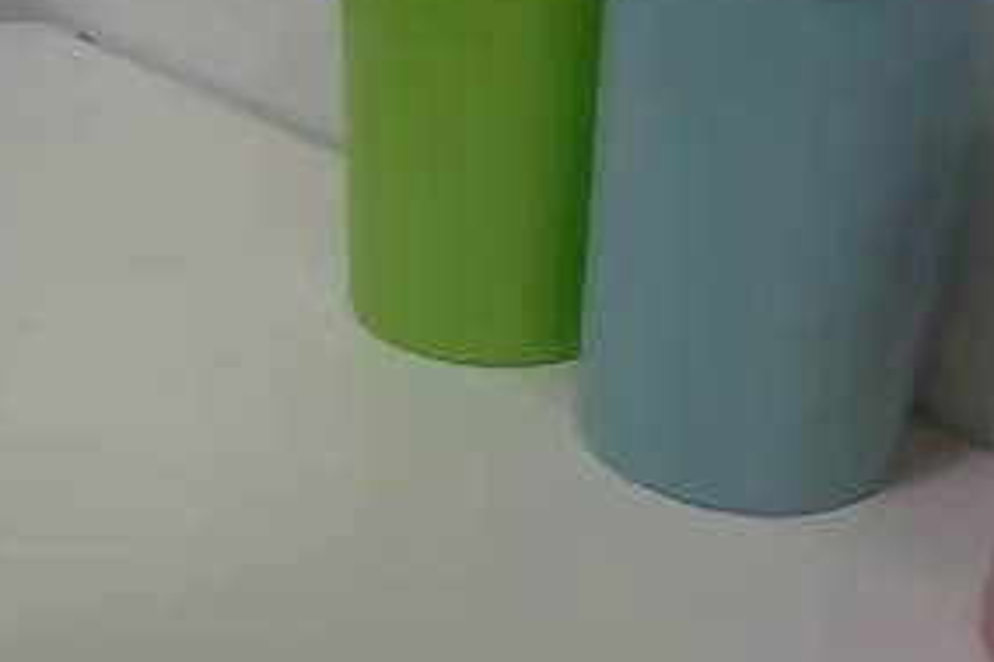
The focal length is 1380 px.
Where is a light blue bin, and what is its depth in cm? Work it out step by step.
Pixel: (782, 131)
Edge pixels: (593, 188), (953, 210)
Apparent size = sqrt((953 - 593)**2 + (210 - 188)**2) = 361 px
Real size ~ 14.3 cm
Depth = focal length * real size / apparent size = 1380 * 14.3 / 361 = 54.7 cm
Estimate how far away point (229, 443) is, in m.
0.61
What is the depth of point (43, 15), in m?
1.12
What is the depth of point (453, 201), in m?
0.64
